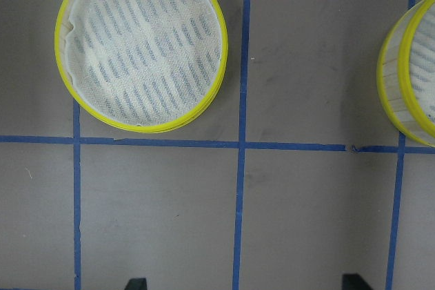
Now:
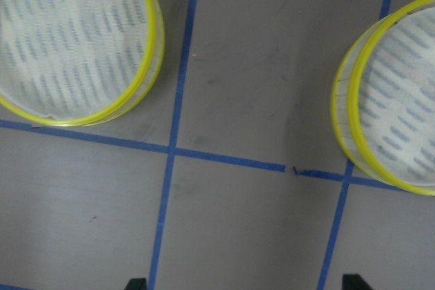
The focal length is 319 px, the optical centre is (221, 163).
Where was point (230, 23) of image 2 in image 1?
[281, 26]
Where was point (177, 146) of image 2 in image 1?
[246, 140]
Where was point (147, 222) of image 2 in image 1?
[225, 214]
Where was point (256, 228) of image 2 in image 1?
[325, 206]
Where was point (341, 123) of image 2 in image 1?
[394, 99]
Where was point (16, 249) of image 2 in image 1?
[107, 256]
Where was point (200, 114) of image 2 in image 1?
[264, 109]
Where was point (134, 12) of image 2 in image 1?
[202, 27]
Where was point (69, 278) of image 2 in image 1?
[158, 276]
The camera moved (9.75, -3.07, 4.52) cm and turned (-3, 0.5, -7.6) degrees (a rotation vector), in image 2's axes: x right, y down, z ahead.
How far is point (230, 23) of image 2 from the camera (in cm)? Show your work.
Match in image 1: (281, 26)
Lens distortion: small
Corrected for the turn = (281, 26) rotated by (3, -0.5, 7.6) degrees = (299, 15)
Disparity in x = 299 − 230 = 69 px
Pixels from centre = 299 − 221 = 78 px
Depth = (focal length × move right − pixels from centre × move ahead) ÷ disparity = (319 × 9.75 − 78 × 4.52) ÷ 69 = (3110.25 − 352.56) ÷ 69 = 2757.69 ÷ 69 = 40.0 cm
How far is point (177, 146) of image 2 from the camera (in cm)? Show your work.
Match in image 1: (246, 140)
Lens distortion: small
Corrected for the turn = (246, 140) rotated by (3, -0.5, 7.6) degrees = (247, 127)
Disparity in x = 247 − 177 = 70 px
Pixels from centre = 247 − 221 = 26 px
Depth = (focal length × move right − pixels from centre × move ahead) ÷ disparity = (319 × 9.75 − 26 × 4.52) ÷ 70 = (3110.25 − 117.52) ÷ 70 = 2992.73 ÷ 70 = 42.8 cm
